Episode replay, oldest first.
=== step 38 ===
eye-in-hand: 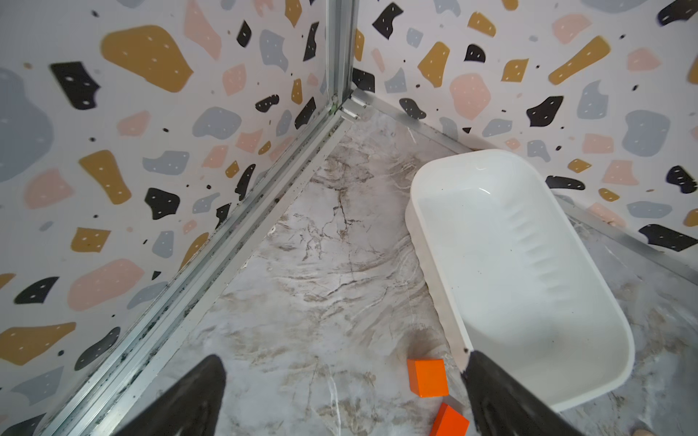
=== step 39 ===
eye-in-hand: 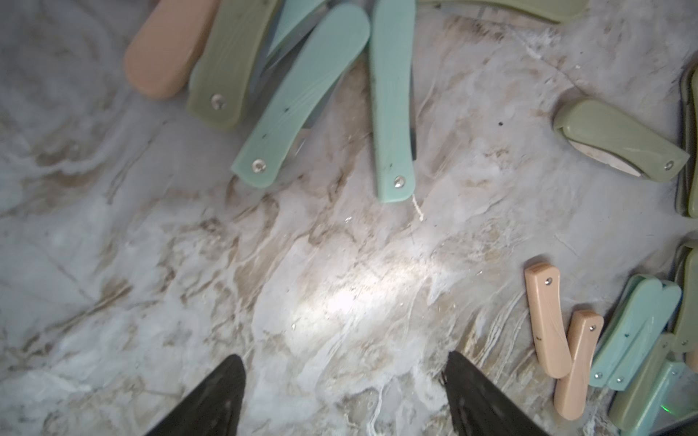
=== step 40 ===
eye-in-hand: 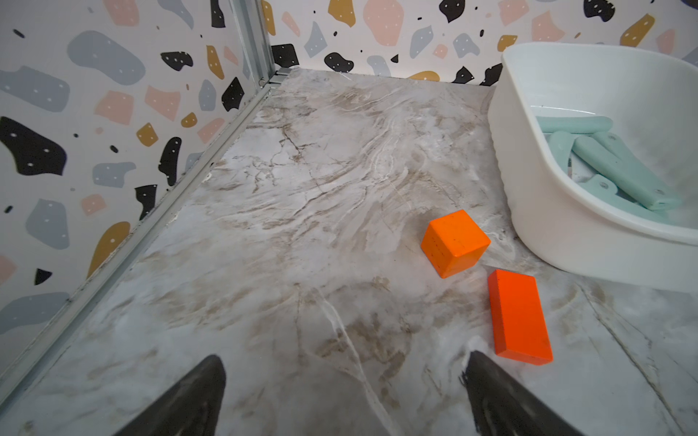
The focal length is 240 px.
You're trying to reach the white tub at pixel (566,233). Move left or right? right
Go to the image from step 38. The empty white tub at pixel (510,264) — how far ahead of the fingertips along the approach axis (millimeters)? 194
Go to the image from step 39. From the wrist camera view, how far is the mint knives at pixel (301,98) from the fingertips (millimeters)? 115
